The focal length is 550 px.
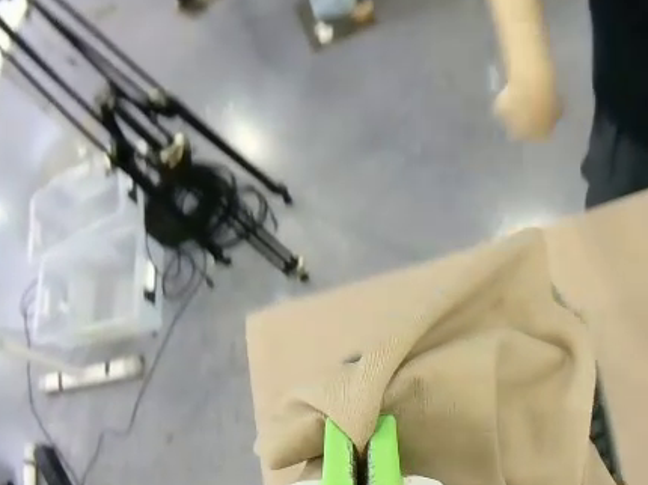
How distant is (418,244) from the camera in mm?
1568

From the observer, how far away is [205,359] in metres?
1.676

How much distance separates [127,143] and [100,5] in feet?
7.695

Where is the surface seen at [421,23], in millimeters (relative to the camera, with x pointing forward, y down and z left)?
(1931, -827, -363)

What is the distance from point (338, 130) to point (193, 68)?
86.9 centimetres

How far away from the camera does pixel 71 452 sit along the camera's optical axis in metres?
1.727

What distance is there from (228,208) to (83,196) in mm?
798

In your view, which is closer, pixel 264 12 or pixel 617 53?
pixel 617 53

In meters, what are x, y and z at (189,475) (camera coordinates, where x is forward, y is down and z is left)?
(1.533, 0.708, 0.414)

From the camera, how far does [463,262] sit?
609 mm

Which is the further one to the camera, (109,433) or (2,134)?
(2,134)

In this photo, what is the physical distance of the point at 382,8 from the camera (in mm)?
2039

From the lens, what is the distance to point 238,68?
7.199ft

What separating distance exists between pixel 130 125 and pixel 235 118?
38.43 inches

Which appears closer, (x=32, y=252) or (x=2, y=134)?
(x=32, y=252)

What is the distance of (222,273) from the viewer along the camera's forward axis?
5.877 ft

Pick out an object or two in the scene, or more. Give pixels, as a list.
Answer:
- tan cloth (460, 360)

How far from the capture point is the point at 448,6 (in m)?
1.923
